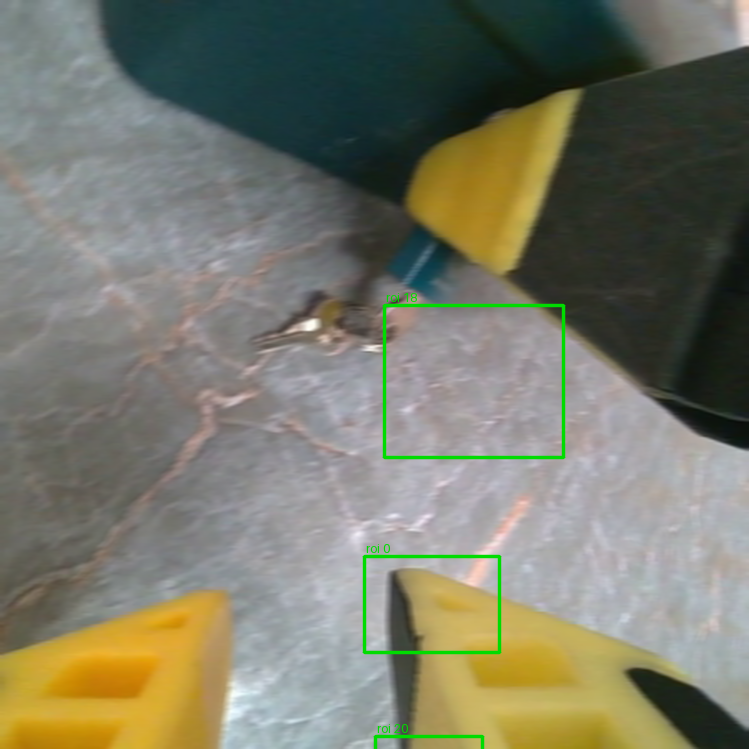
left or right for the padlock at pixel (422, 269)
Right
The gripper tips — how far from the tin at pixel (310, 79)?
9.8 cm
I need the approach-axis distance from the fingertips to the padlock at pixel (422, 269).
7.2 cm
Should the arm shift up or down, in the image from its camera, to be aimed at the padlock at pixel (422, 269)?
Up
